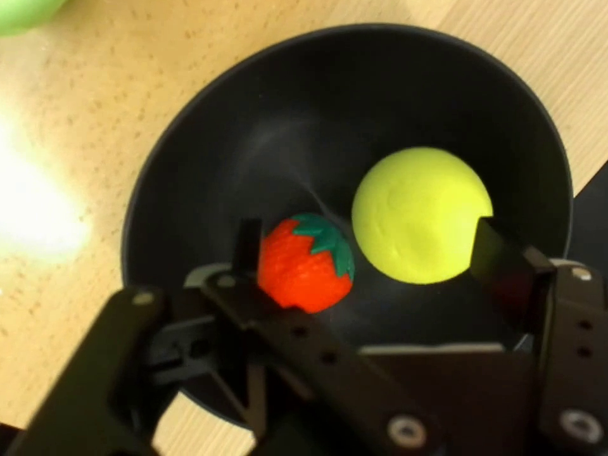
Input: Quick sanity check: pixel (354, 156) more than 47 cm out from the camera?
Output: no
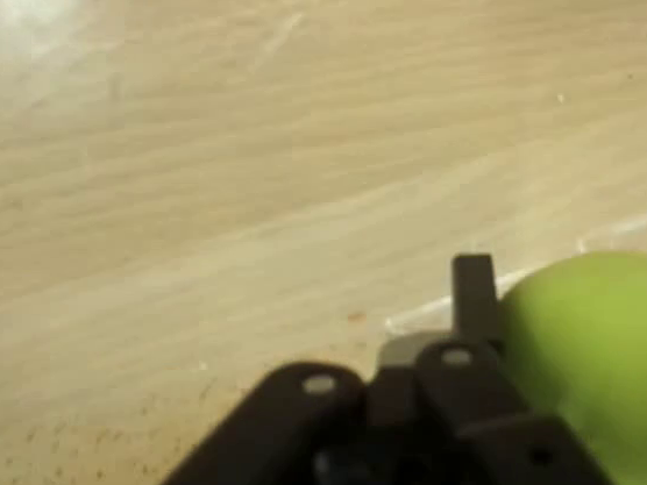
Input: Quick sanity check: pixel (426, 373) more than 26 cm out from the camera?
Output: no
